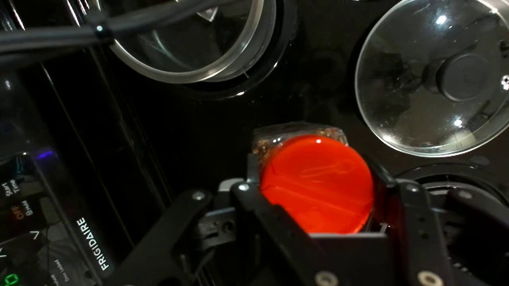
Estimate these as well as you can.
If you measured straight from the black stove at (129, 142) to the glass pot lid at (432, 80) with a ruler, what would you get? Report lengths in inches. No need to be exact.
16in
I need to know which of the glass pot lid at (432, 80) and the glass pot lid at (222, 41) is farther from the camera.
the glass pot lid at (222, 41)
